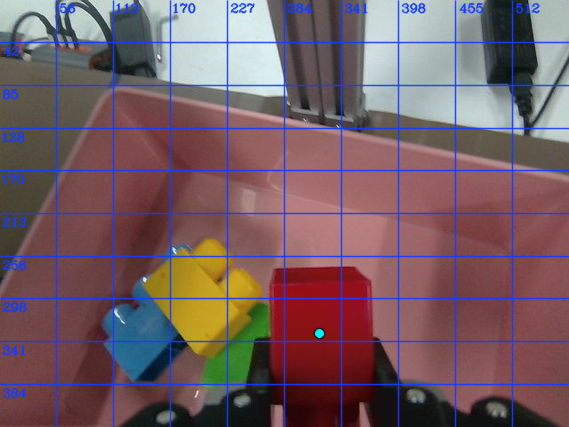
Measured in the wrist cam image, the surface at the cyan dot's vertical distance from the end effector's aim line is 2.5 cm up.
